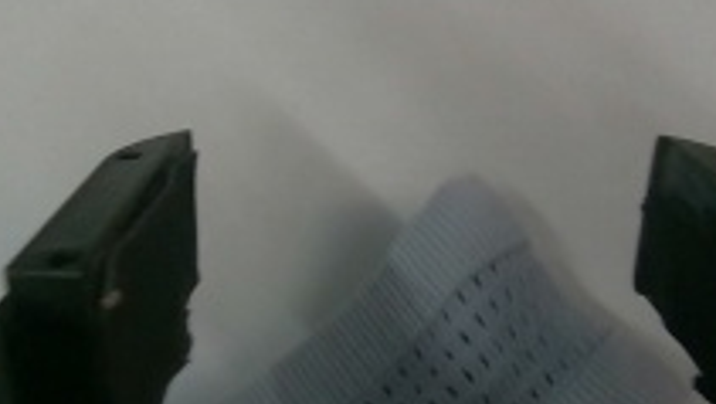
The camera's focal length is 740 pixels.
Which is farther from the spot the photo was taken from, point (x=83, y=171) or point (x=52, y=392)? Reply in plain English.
Point (x=83, y=171) is further away.
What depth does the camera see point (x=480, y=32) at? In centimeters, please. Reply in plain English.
Roughly 14.7 cm.
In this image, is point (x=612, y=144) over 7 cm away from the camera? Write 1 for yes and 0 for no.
1
